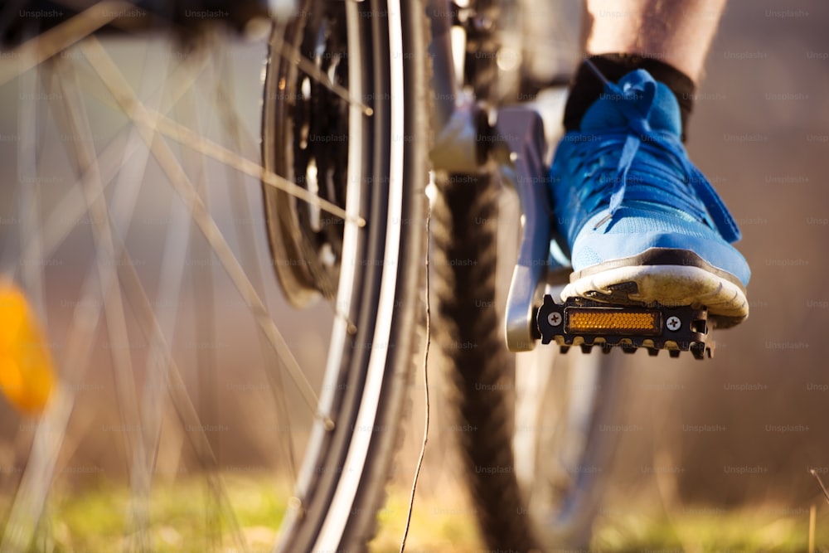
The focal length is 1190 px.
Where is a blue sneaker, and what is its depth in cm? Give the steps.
Position in the image: (642, 209)
Edge pixels: (593, 104), (719, 326)
Size in the image = sqrt((719 - 593)^2 + (326 - 104)^2) = 255 px
Real size ≈ 14.6 cm
Distance = focal length * real size / size in the image = 1190 * 14.6 / 255 = 68.1 cm
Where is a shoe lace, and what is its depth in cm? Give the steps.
Position in the image: (653, 143)
Edge pixels: (605, 84), (728, 240)
Size in the image = sqrt((728 - 605)^2 + (240 - 84)^2) = 199 px
Real size ≈ 11.9 cm
Distance = focal length * real size / size in the image = 1190 * 11.9 / 199 = 71.2 cm
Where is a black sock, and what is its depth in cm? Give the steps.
Position in the image: (618, 70)
Edge pixels: (571, 89), (692, 80)
Size in the image = sqrt((692 - 571)^2 + (89 - 80)^2) = 121 px
Real size ≈ 7.6 cm
Distance = focal length * real size / size in the image = 1190 * 7.6 / 121 = 74.7 cm
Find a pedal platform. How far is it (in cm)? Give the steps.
Position in the image: (625, 327)
Edge pixels: (535, 319), (710, 334)
Size in the image = sqrt((710 - 535)^2 + (334 - 319)^2) = 176 px
Real size ≈ 9.5 cm
Distance = focal length * real size / size in the image = 1190 * 9.5 / 176 = 64.2 cm
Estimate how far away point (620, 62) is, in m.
0.73
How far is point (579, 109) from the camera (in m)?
0.75
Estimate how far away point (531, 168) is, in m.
0.76
